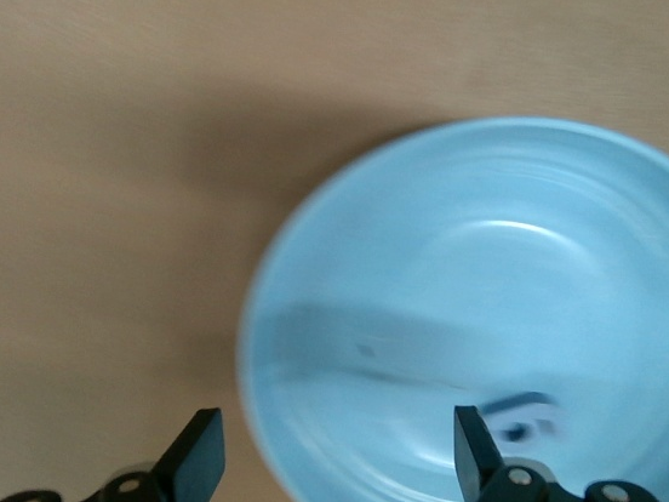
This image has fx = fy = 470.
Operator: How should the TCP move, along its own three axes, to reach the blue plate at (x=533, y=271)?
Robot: Right: 7.7 cm; up: 4.9 cm; forward: 2.8 cm.
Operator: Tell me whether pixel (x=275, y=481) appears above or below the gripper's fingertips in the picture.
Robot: Below.
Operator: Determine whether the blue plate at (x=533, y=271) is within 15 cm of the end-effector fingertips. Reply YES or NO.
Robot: YES.
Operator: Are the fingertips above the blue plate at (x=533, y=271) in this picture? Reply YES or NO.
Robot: NO.
